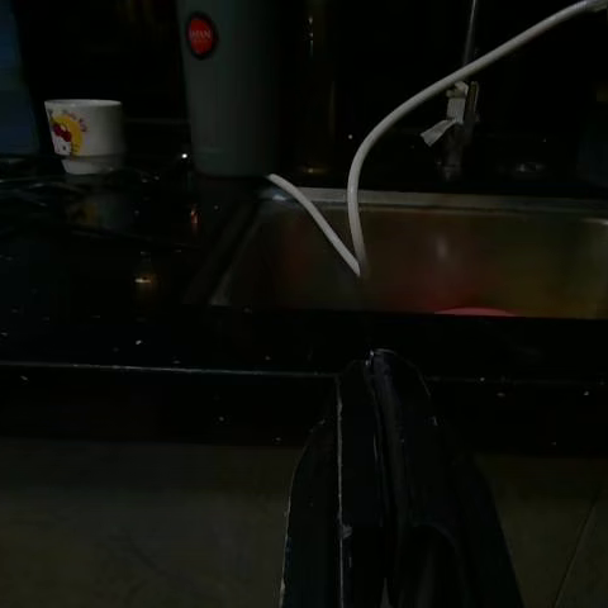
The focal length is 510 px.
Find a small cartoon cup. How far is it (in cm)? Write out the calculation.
Pixel: (84, 126)
Edges: (82, 99), (88, 172)
Apparent size = √((88 − 82)² + (172 − 99)²) = 73 px
True size ≈ 8.7 cm
Distance from the camera = focal length × true size / apparent size = 510 × 8.7 / 73 = 60.8 cm
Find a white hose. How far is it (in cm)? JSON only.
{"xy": [280, 183], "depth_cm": 67.5}
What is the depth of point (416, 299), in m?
0.729
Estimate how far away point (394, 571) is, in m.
0.064
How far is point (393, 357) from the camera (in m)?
0.098
